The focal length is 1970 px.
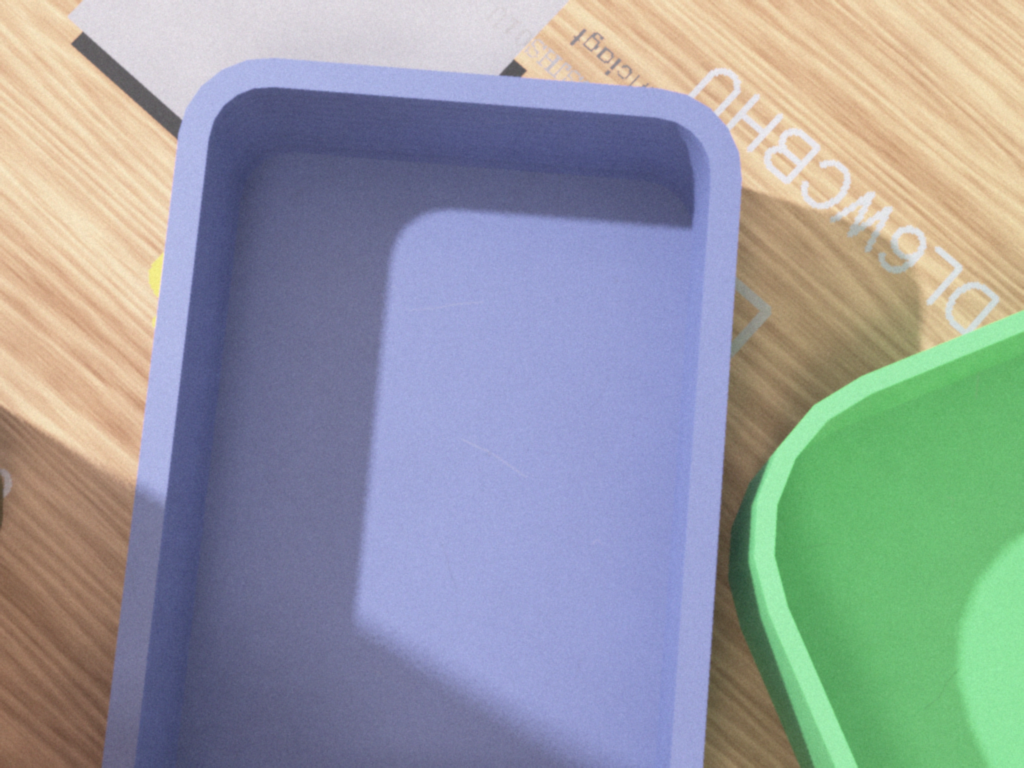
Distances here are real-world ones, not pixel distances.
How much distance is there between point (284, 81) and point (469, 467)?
0.295 feet

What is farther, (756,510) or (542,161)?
(542,161)

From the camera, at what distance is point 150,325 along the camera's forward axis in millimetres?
425

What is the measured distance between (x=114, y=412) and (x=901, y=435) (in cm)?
16.8

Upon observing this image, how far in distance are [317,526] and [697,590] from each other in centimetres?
8.9

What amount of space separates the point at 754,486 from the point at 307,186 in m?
0.117

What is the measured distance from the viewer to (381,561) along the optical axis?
41.2cm

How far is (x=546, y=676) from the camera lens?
1.338 ft

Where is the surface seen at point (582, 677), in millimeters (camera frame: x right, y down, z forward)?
(15, 61, 408)

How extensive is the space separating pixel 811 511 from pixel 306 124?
13.3 cm

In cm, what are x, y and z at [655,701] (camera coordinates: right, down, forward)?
(3.0, 6.6, 40.7)

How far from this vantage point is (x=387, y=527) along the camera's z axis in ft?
1.357

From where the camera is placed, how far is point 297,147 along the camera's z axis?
0.425 meters

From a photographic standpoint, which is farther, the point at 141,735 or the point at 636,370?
the point at 636,370

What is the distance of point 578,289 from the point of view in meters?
0.423

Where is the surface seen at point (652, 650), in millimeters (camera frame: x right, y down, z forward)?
(29, 55, 409)

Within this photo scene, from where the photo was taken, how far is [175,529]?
38.3cm

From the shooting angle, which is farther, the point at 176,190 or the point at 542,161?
the point at 542,161

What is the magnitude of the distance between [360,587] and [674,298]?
0.298ft

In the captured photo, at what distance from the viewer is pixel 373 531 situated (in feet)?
1.357

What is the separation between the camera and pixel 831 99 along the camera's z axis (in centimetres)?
43.3
